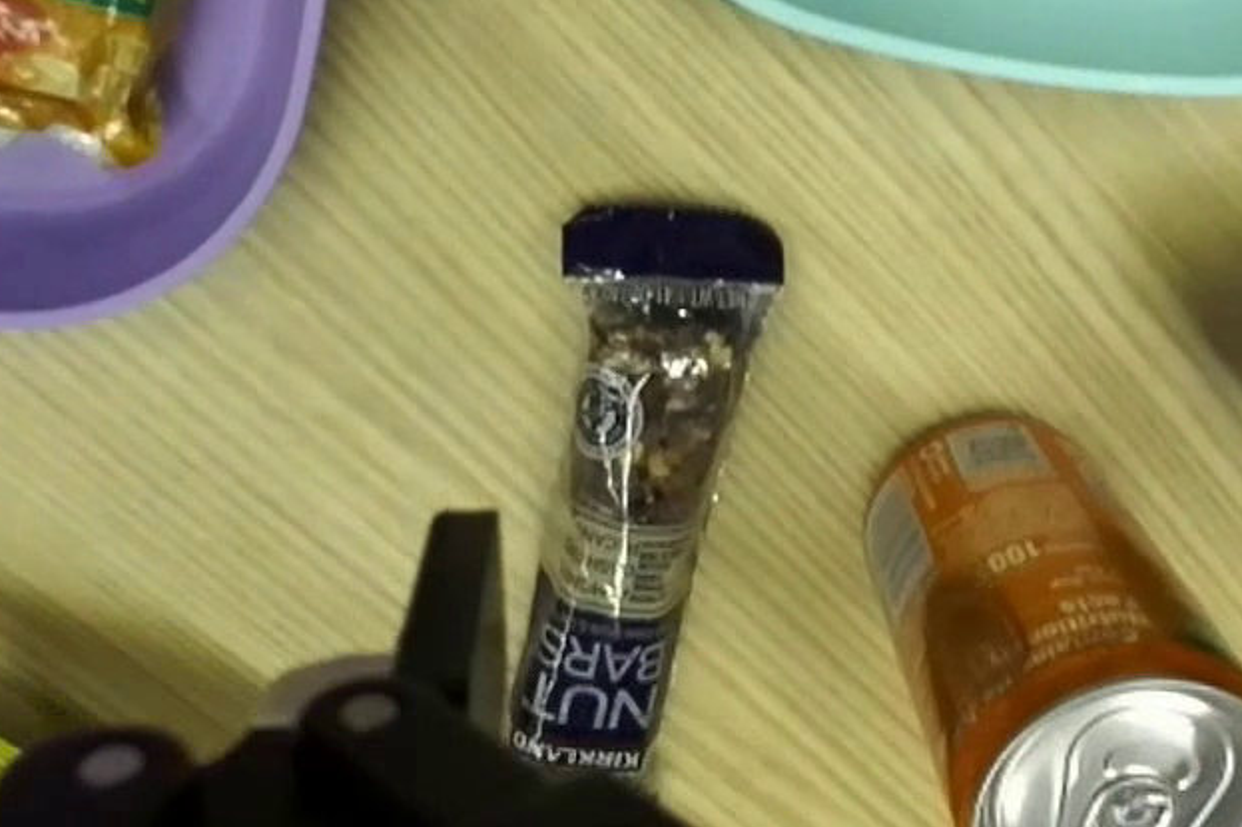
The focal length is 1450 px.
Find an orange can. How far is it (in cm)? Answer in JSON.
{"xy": [1065, 632], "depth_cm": 24.3}
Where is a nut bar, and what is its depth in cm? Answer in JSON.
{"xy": [628, 495], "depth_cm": 30.7}
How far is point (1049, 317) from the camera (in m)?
0.317
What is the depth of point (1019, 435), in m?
0.311
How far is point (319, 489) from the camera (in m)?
0.329
